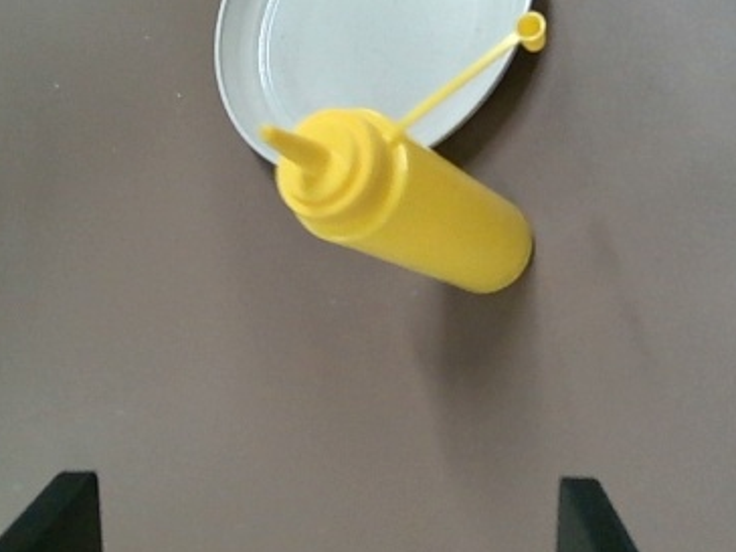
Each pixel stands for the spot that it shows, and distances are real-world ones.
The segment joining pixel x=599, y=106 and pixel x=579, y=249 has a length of 6.9 cm.
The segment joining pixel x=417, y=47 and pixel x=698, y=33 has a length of 14.1 cm.
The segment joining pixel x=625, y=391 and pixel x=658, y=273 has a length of 5.2 cm.
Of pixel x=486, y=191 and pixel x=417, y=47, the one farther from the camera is pixel x=417, y=47.
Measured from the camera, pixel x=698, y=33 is 34.3 cm away.
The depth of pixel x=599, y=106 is 36.0 cm.
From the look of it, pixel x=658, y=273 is 33.5 cm from the camera.
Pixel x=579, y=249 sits 35.3 cm from the camera.
